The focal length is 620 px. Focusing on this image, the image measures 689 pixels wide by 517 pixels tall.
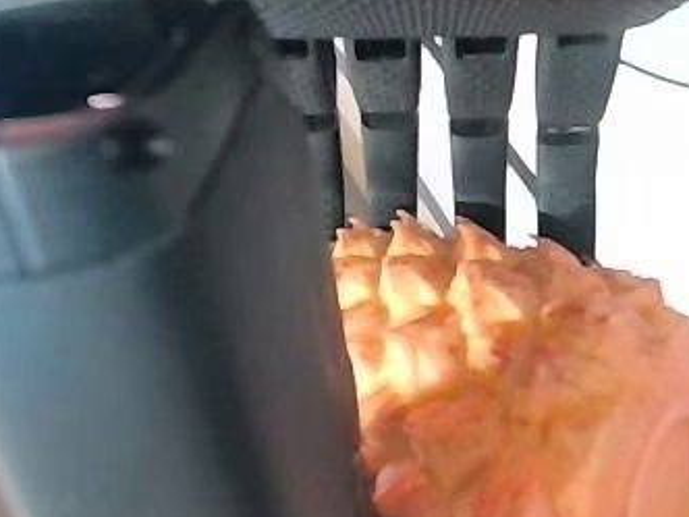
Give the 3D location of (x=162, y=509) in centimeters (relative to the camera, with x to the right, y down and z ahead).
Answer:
(-1.6, 2.3, 6.2)

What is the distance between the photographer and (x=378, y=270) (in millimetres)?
139

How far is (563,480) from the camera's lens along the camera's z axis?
0.09 metres

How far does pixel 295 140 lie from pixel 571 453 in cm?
6.7

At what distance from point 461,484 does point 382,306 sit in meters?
0.04

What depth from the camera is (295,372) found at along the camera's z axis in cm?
6.5

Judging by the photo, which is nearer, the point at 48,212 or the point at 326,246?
the point at 48,212

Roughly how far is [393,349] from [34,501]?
6.5 cm

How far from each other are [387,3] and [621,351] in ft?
0.23

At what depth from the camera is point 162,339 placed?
0.176ft

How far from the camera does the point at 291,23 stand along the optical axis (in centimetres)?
8.9

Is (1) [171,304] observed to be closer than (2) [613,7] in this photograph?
Yes

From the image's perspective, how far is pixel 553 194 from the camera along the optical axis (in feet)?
0.48

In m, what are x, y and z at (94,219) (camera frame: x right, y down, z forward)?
(-0.018, -0.003, 0.047)

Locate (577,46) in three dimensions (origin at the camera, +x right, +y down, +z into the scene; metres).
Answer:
(0.047, -0.043, 0.120)

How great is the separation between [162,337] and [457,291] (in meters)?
0.07

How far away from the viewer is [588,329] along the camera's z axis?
0.359ft

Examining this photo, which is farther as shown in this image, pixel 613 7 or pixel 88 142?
pixel 613 7

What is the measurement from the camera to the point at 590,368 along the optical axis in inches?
4.07

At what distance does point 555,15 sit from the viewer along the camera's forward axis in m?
0.08
